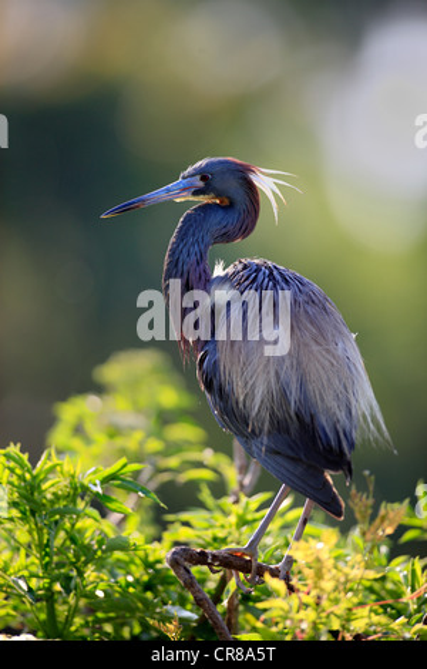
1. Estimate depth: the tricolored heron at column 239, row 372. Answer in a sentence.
In this image, the depth of the tricolored heron at column 239, row 372 is roughly 1.119 m.
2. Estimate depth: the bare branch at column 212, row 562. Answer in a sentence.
In camera coordinates, the bare branch at column 212, row 562 has a depth of 1.016 m.
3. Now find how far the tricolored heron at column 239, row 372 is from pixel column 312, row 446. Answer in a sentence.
The distance separating pixel column 312, row 446 and the tricolored heron at column 239, row 372 is roughly 0.101 m.
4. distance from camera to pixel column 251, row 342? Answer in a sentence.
Measured from the camera, pixel column 251, row 342 is 1.119 m away.
